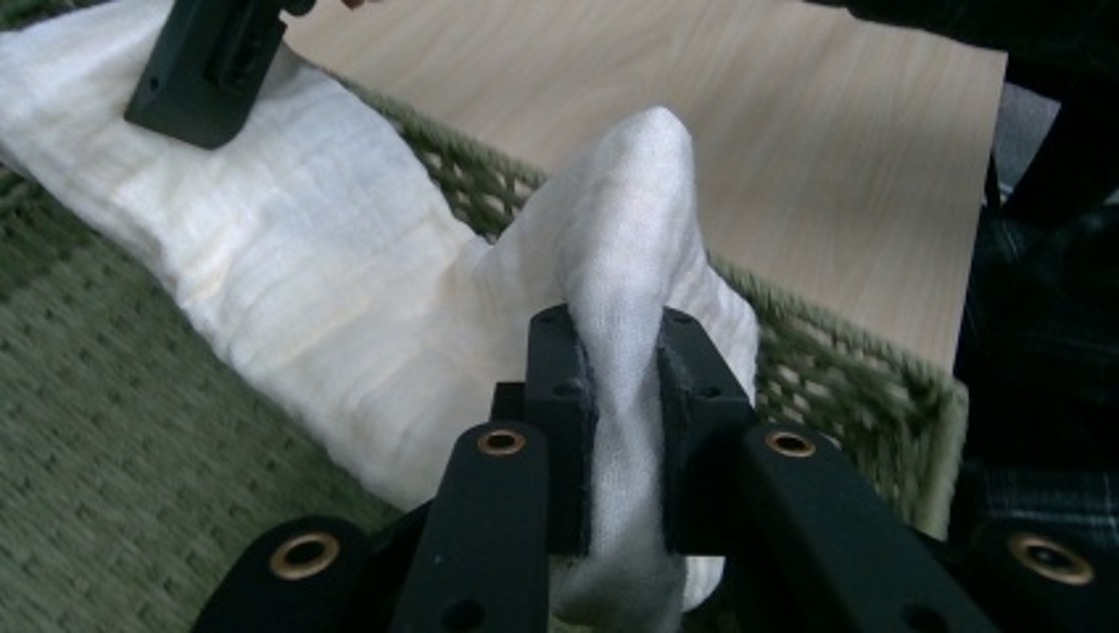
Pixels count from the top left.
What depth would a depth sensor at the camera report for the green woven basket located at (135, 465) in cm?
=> ~23.4 centimetres.
